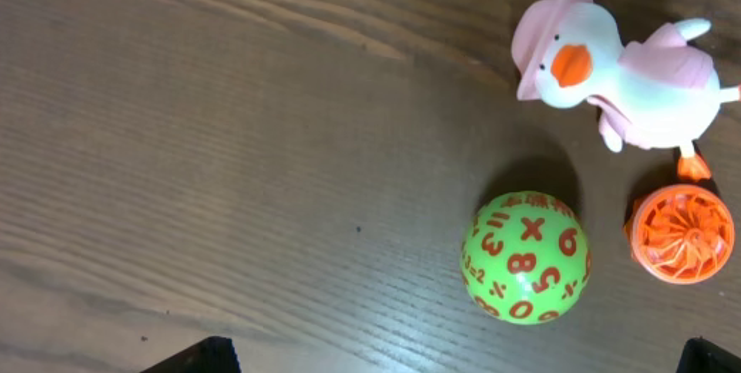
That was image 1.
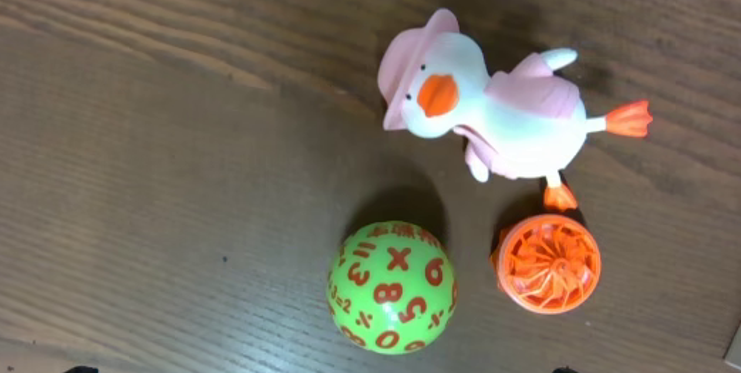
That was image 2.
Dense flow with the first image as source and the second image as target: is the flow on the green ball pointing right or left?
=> Left.
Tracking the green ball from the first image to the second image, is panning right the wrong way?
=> Yes.
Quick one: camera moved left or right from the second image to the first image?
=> Left.
